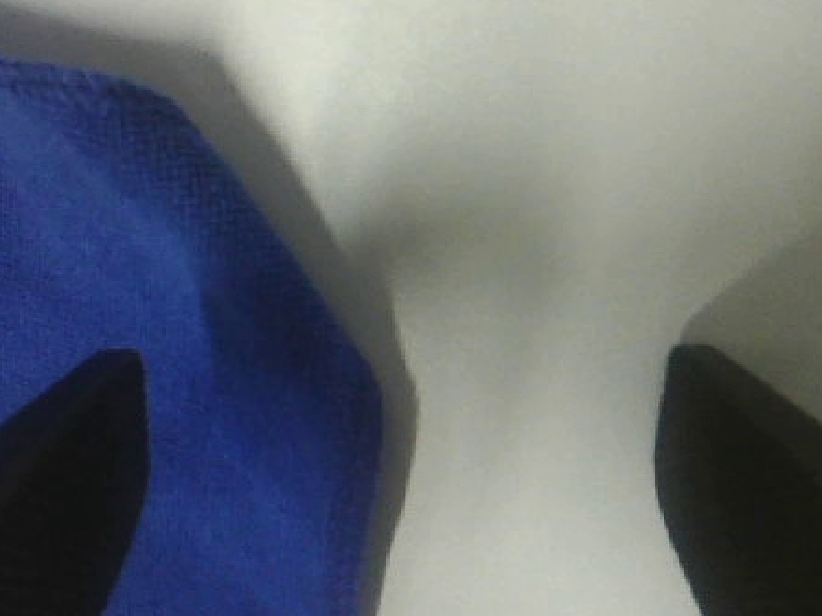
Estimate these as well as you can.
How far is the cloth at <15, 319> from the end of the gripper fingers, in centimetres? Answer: My estimate: 7.9 cm.
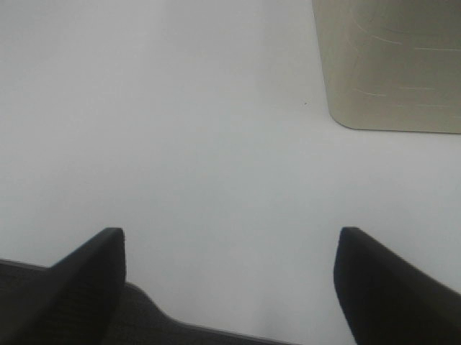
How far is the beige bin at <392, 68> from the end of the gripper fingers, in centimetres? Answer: My estimate: 29.4 cm.
